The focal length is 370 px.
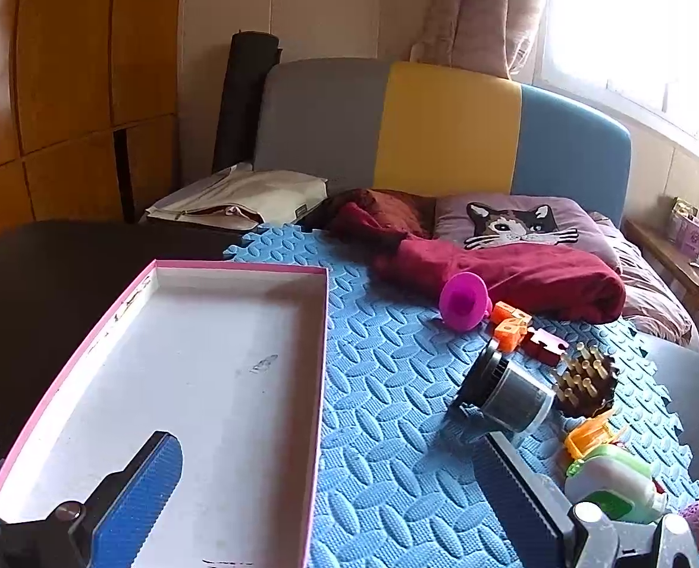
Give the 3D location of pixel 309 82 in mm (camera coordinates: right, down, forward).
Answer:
(-108, -605, 968)

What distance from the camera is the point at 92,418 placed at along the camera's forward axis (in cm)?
20.1

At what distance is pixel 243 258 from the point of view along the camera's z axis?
43.3 centimetres

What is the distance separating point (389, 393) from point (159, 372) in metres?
0.180

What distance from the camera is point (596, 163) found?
0.830 metres

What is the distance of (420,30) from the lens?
991 mm

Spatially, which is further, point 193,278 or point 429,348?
point 193,278

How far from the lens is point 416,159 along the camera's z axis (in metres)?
0.948

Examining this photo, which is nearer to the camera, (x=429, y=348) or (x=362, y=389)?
(x=362, y=389)

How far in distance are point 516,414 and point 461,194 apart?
77.0 cm

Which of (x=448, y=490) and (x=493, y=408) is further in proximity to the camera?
(x=493, y=408)

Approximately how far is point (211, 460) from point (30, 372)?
0.227 metres

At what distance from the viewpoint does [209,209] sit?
64.3 cm

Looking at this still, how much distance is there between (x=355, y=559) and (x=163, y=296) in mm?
305

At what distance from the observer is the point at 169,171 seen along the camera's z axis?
52.35 inches

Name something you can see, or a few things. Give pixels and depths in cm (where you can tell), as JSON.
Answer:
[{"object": "peg block", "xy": [588, 377], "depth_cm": 24.5}, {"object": "red cloth", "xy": [515, 275], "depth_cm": 38.3}, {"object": "dark jar", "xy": [508, 395], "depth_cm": 22.4}, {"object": "green-white toy", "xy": [616, 486], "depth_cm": 14.7}, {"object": "blue mat", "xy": [395, 435], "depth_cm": 23.2}, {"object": "blown-out window", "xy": [645, 29]}]

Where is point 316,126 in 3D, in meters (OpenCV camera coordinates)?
(-0.091, -0.462, 0.993)

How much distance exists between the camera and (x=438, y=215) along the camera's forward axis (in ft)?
2.905
